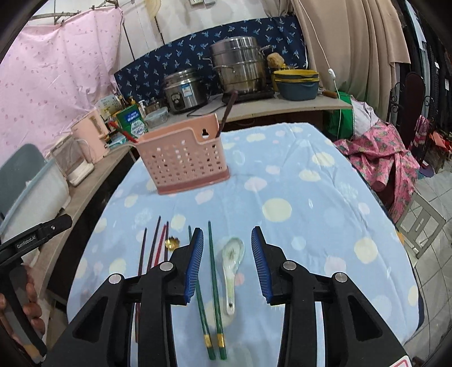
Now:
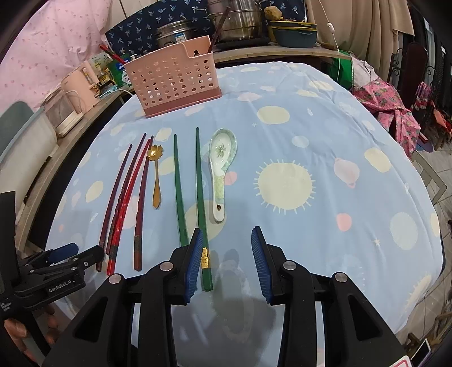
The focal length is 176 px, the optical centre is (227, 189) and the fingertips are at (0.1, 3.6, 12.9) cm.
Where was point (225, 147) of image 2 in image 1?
[235, 251]
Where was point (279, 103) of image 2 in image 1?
[283, 193]
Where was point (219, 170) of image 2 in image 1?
[230, 272]
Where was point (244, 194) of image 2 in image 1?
[250, 294]
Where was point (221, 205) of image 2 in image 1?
[232, 303]
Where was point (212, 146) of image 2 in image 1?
[224, 251]
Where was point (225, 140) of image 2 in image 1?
[235, 245]
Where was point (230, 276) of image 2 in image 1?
[238, 351]
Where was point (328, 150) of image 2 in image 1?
[322, 249]
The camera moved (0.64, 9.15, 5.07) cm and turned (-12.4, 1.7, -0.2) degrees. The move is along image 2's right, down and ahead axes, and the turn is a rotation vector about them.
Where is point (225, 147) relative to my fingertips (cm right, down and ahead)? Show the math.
Same point in image 1: (235, 251)
Lens distortion: small
Corrected for the turn = (235, 251) rotated by (12.4, -1.7, 0.2) degrees = (229, 211)
Disparity in y = 211 - 147 = 64 px
Pixels from centre = 211 - 189 = 22 px
Depth = (focal length * move down - pixels from centre * move ahead) / disparity = (176 * 9.15 - 22 * 5.07) / 64 = (1610.4 - 111.54) / 64 = 1498.86 / 64 = 23.4 cm
Right of the camera = (x - centre x) * depth / focal length = (225 - 227) * 23.4 / 176 = -0.3 cm
Down from the camera = (y - centre y) * depth / focal length = (147 - 189) * 23.4 / 176 = -5.6 cm
Offset = (right, down, depth) - fingertips = (-0.3, -5.6, 23.4) - (0.1, 3.6, 12.9) = (-0.4, -9.2, 10.5) cm
Is that point where the fingertips would close? no
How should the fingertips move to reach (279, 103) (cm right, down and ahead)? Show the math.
Same point in image 1: (283, 193)
Lens distortion: too large to triangulate
Depth ~ 28.1 cm
Right of the camera ~ 9.5 cm
Down from the camera ~ -15.8 cm
Offset = (right, down, depth) - fingertips = (9.5, -15.8, 28.1) - (0.1, 3.6, 12.9) = (9.4, -19.4, 15.2) cm
Is that point where the fingertips would close? no
